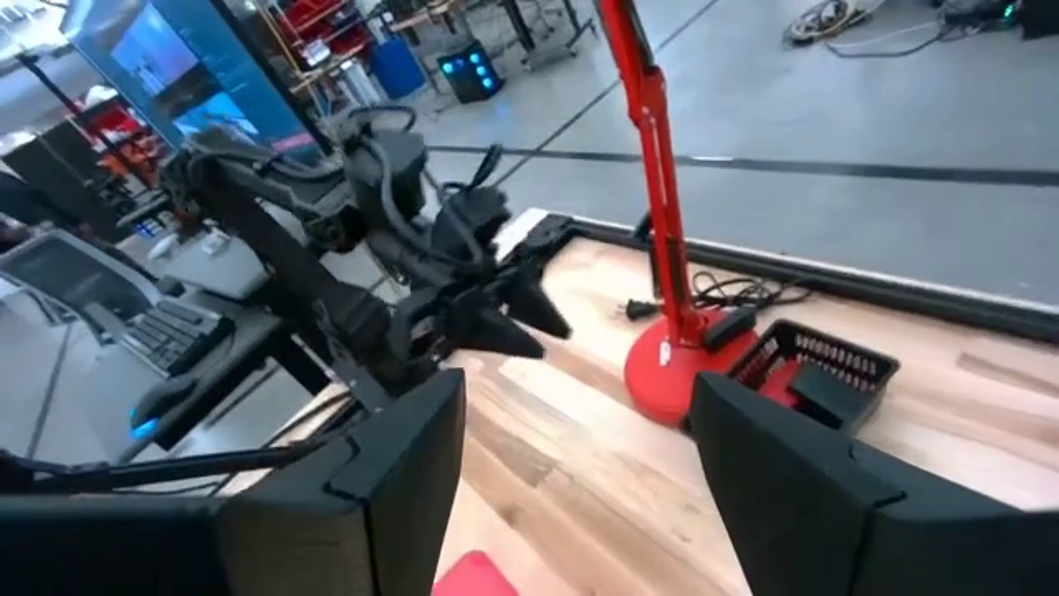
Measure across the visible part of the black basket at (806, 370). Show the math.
Actual size ≈ 11.2 cm
Opposite edges: (756, 343), (877, 400)
Size in the image = √((877 - 756)² + (400 - 343)²) = 134 px
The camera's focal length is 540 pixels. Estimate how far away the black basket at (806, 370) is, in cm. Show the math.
Depth = focal length · actual size / size in the image = 540 · 11.2 / 134 = 45.1 cm
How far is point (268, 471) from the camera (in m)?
0.764
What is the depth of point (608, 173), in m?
3.022
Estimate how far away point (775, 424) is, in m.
0.078
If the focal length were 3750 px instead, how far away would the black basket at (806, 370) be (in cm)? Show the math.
Depth = focal length · actual size / size in the image = 3750 · 11.2 / 134 = 313.4 cm
